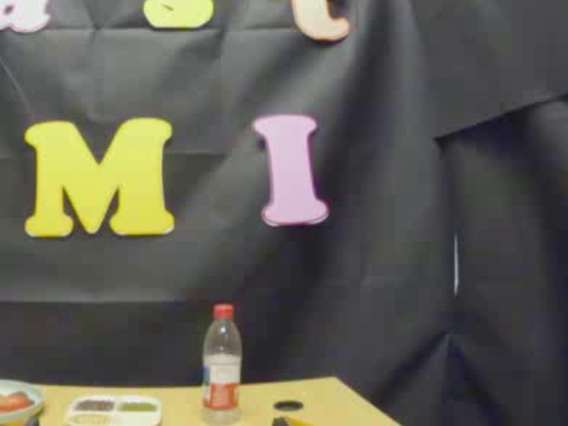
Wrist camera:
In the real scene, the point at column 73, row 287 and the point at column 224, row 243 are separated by 14.7 inches, point to point.
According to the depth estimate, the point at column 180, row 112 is 43.6 inches from the camera.
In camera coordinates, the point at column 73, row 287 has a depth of 38.9 inches.
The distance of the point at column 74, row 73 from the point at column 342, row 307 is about 37.5 inches.
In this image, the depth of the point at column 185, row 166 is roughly 43.1 inches.
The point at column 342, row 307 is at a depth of 45.6 inches.
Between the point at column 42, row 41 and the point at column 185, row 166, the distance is 21.4 inches.
